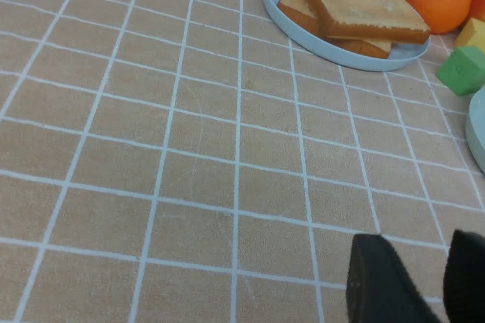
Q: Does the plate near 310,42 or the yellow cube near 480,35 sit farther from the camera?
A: My answer is the yellow cube.
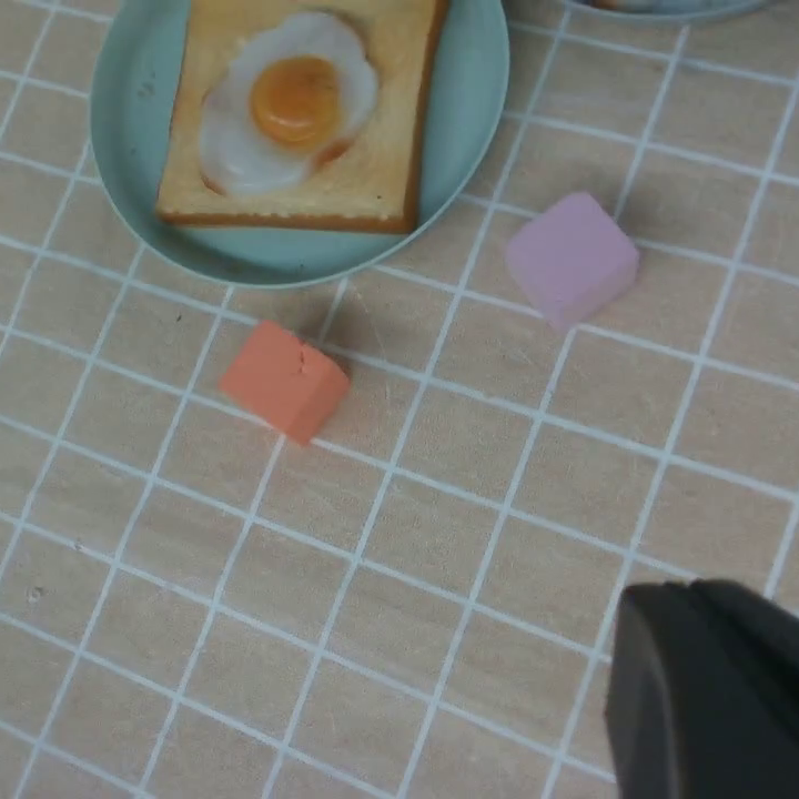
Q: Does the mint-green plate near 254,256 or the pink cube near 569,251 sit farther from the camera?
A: My answer is the mint-green plate.
